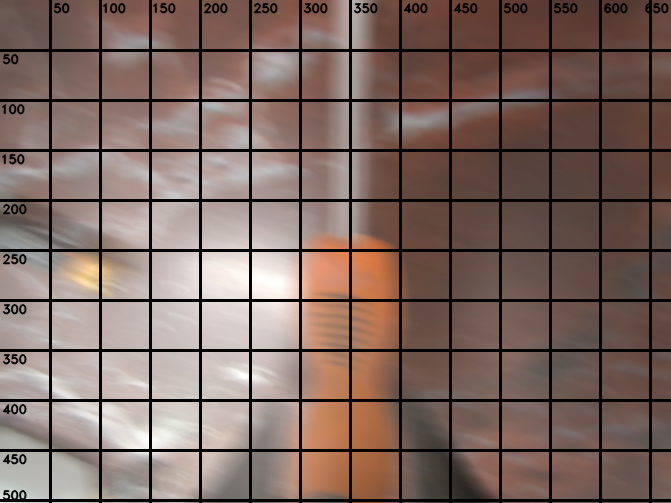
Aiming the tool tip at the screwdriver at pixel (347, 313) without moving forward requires 2mm right and 47mm up.
